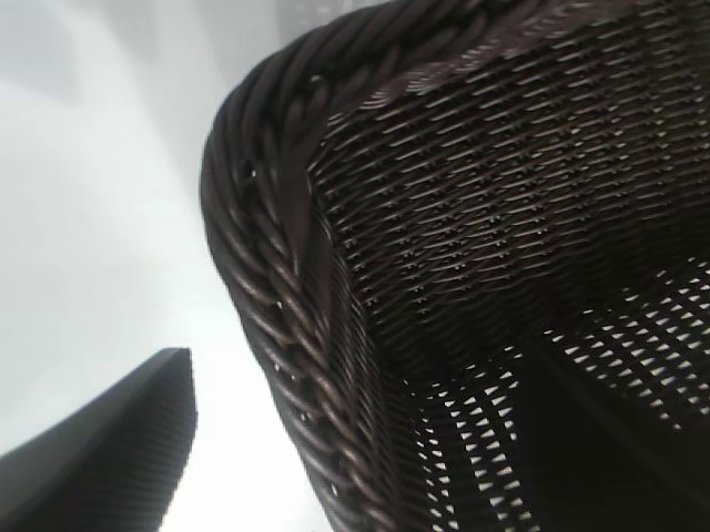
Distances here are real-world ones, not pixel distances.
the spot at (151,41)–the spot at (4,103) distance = 5.6 cm
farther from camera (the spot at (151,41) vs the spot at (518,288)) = The spot at (518,288)
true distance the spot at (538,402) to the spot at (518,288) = 15.2 cm
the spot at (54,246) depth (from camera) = 22.0 cm
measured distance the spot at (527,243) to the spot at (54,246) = 19.4 cm
